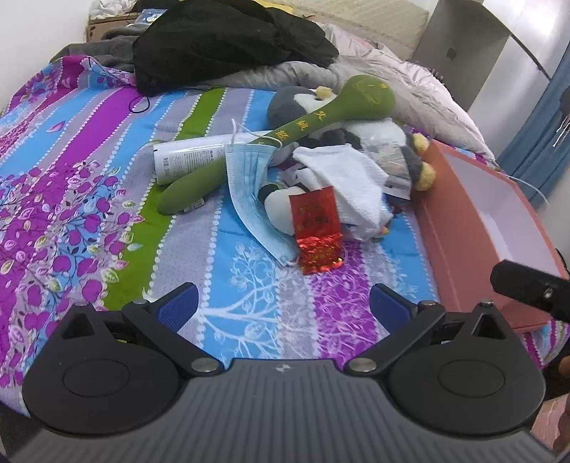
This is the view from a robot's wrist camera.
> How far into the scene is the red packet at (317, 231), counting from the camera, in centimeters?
31.4 cm
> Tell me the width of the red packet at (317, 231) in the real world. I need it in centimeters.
5.7 cm
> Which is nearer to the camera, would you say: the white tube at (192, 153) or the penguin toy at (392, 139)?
The white tube
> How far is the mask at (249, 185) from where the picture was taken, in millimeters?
357 mm
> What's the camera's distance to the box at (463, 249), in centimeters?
31.4 cm
